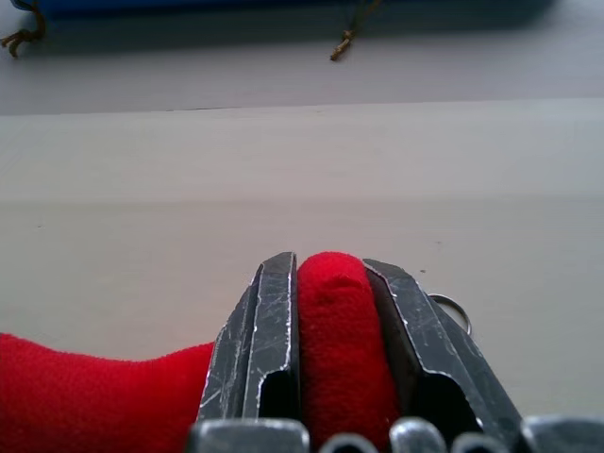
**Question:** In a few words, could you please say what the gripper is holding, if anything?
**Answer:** A piece of red fabric

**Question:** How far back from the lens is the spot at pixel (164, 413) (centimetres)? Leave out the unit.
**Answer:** 7.4

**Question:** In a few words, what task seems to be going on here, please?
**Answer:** Gripping and moving red fabric

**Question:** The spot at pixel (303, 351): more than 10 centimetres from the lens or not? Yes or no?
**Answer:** no

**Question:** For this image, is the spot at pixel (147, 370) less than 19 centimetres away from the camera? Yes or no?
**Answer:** yes

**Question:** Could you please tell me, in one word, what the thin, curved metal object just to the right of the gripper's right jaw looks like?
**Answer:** Ring

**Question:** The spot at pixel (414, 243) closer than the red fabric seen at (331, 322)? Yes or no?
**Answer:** no

